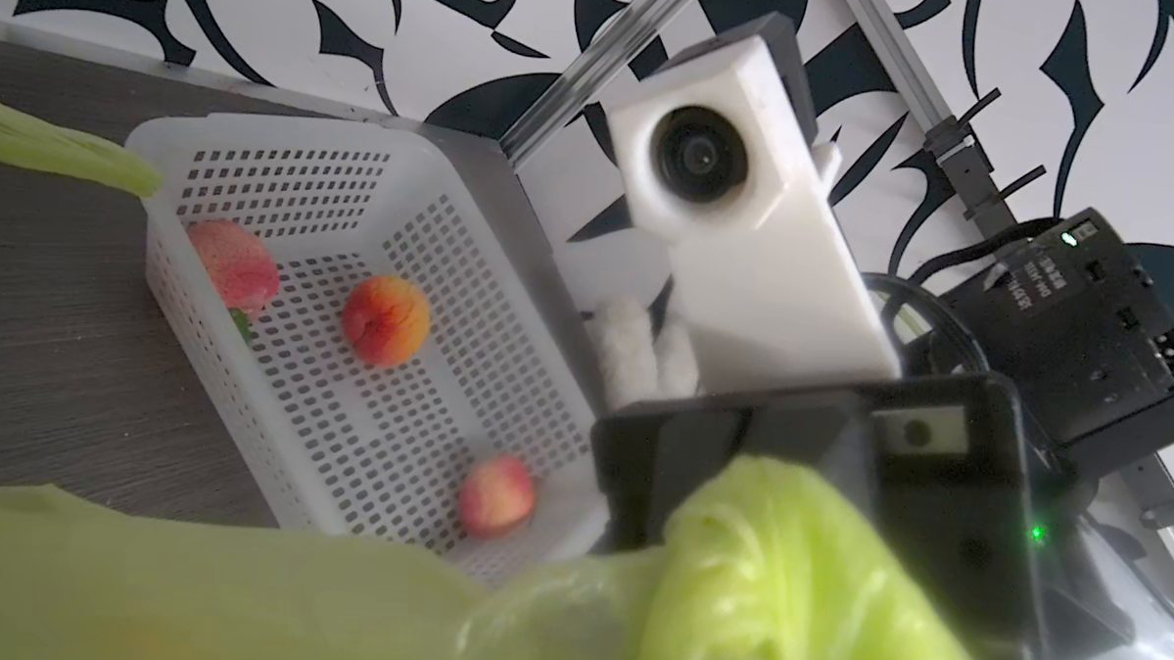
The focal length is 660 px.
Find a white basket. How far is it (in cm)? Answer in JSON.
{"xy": [364, 444], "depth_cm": 51.1}
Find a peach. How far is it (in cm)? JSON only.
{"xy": [384, 317], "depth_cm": 51.4}
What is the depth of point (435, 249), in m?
0.588
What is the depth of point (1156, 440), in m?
0.191
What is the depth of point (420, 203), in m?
0.585
